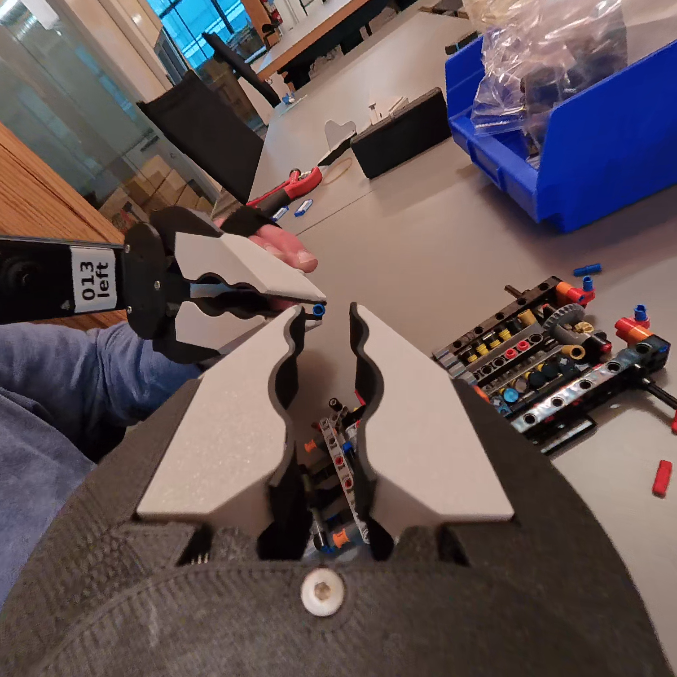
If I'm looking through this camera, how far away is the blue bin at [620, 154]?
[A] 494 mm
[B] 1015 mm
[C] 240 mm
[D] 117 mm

C

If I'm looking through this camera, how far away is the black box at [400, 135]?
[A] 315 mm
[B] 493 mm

B

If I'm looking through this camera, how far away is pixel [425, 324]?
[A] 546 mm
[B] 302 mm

B

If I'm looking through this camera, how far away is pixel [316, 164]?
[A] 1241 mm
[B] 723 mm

B

